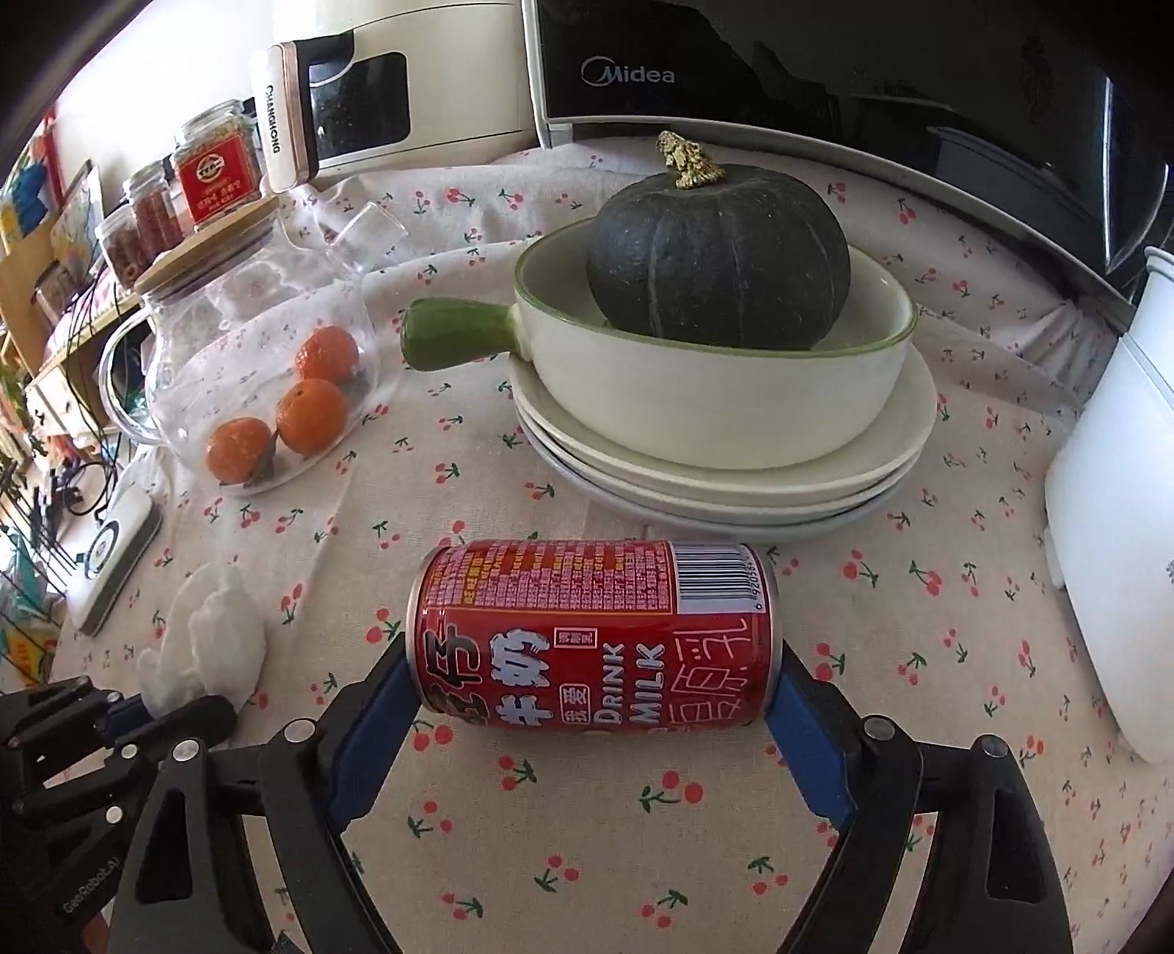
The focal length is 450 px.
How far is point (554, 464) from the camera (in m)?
0.150
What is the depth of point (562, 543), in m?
0.112
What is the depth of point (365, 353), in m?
0.224
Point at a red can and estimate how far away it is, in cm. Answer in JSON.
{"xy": [540, 634], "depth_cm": 9.3}
